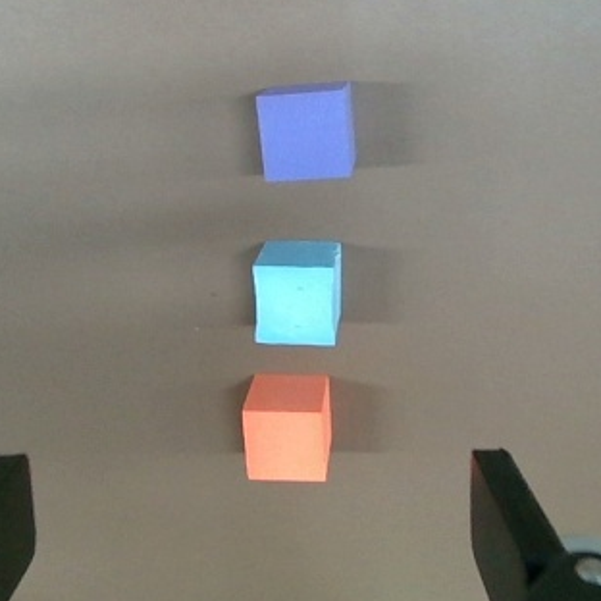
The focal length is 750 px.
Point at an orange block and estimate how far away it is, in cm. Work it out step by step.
Location: (286, 415)
Edges: (287, 374), (287, 480)
Apparent size = 480 - 374 = 106 px
Real size ~ 8.2 cm
Depth = focal length * real size / apparent size = 750 * 8.2 / 106 = 58.0 cm
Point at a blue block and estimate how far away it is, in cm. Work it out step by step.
Location: (293, 270)
Edges: (296, 241), (296, 343)
Apparent size = 343 - 241 = 102 px
Real size ~ 7.9 cm
Depth = focal length * real size / apparent size = 750 * 7.9 / 102 = 58.1 cm
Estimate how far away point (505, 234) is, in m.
0.568
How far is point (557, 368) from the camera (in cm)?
59.1
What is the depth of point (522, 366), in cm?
59.5
